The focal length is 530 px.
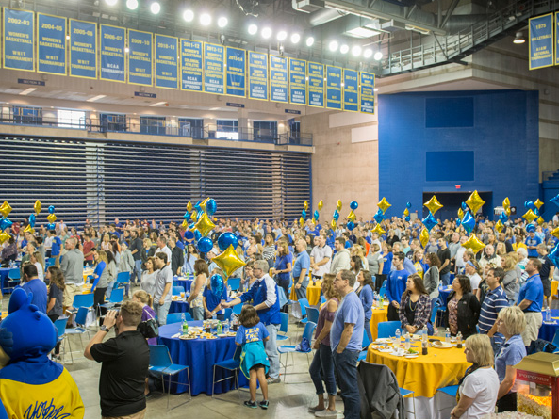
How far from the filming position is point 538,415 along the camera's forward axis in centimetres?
368

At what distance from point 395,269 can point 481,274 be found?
5.25 feet

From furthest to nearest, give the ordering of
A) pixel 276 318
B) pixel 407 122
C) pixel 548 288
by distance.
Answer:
pixel 407 122 > pixel 548 288 > pixel 276 318

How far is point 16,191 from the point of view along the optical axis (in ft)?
71.7

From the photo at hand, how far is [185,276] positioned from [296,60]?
915 centimetres

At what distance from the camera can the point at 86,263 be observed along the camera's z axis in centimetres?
1469

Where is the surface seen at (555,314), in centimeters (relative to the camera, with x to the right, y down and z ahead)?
(449, 170, 850)

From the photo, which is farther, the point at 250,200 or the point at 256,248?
the point at 250,200

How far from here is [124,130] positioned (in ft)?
80.2

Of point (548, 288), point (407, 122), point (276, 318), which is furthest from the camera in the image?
point (407, 122)

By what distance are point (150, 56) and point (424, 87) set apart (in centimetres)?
1458

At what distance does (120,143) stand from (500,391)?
22.2 metres

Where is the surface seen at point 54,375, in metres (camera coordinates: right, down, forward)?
(-1.31, 0.97, 3.15)

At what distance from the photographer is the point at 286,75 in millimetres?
17809

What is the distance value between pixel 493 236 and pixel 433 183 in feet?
39.6

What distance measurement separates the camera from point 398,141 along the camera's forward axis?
26752 mm

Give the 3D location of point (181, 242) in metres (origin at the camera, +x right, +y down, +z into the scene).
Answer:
(-2.67, 0.90, 14.69)

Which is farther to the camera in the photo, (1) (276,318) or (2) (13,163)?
(2) (13,163)

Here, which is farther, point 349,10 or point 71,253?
point 349,10

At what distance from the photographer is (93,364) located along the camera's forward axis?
843 cm

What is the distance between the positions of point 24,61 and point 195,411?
10605mm

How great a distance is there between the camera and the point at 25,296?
11.1ft

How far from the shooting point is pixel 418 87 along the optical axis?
25.2m
